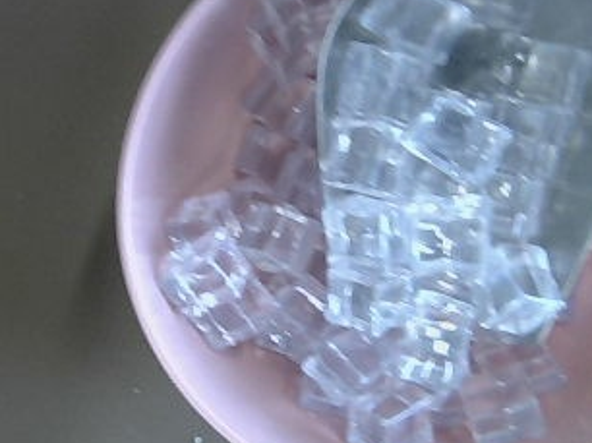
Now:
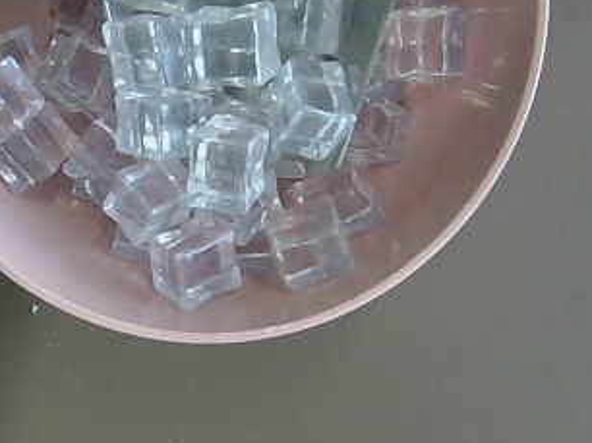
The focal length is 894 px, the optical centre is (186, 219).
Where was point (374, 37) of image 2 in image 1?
[584, 229]
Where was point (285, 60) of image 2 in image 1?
[495, 247]
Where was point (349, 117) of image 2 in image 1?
[557, 301]
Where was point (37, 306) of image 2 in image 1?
[202, 440]
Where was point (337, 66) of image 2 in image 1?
[540, 251]
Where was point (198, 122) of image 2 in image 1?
[408, 298]
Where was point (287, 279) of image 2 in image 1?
[476, 438]
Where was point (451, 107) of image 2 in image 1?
out of view
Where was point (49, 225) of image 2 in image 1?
[245, 379]
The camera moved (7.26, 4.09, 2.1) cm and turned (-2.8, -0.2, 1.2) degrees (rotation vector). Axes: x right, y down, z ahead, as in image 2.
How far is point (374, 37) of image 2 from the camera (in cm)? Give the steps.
Same point in image 1: (584, 229)
Lens distortion: small
With the camera's turn undone = (584, 229) rotated by (2.8, 0.2, -1.2) degrees = (588, 177)
Shift in x = 588 − 374 = 214 px
Pixels from centre = 588 − 186 = 402 px
Depth = (focal length × move right − pixels from centre × move ahead) / shift = (894 × 7.26 − 402 × 2.1) / 214 = (6490.44 − 844.2) / 214 = 5646.24 / 214 = 26.4 cm
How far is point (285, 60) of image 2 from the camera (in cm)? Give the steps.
Same point in image 1: (495, 247)
Lens distortion: small
With the camera's turn undone = (495, 247) rotated by (2.8, 0.2, -1.2) degrees = (499, 197)
Shift in x = 499 − 285 = 214 px
Pixels from centre = 499 − 186 = 313 px
Depth = (focal length × move right − pixels from centre × move ahead) / shift = (894 × 7.26 − 313 × 2.1) / 214 = (6490.44 − 657.3) / 214 = 5833.14 / 214 = 27.3 cm
